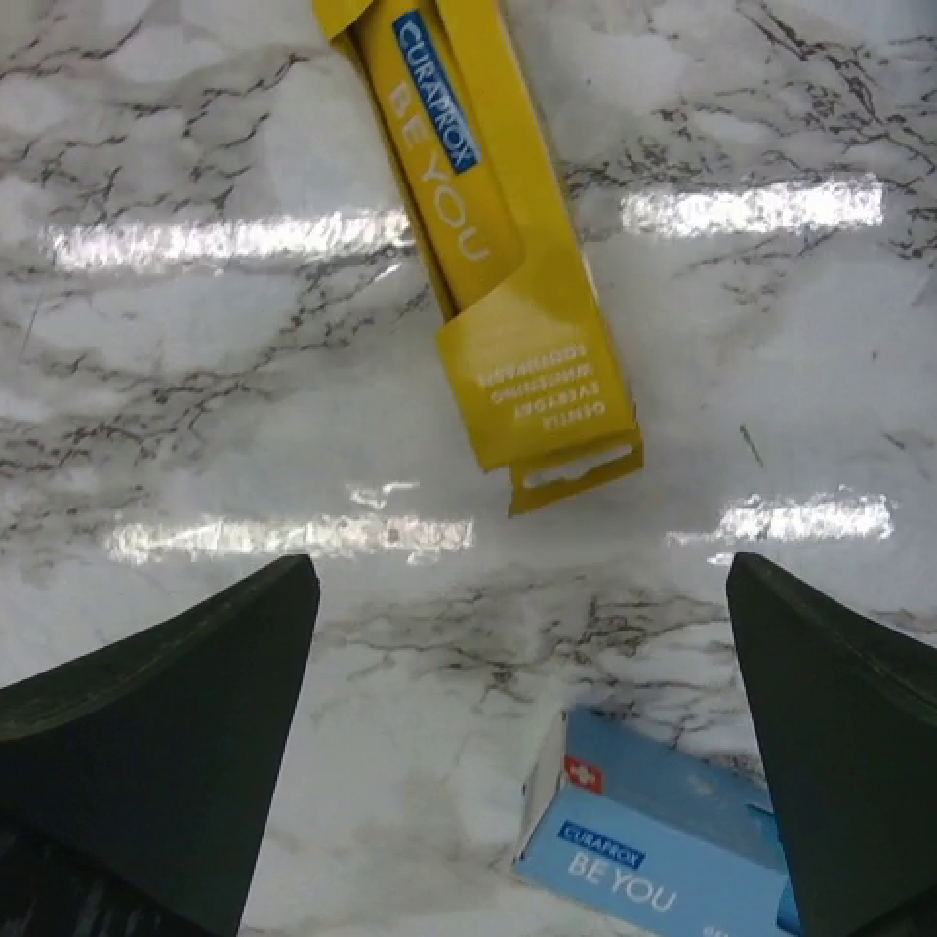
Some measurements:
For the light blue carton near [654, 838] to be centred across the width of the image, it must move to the left.
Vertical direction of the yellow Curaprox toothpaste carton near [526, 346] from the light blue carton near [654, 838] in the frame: up
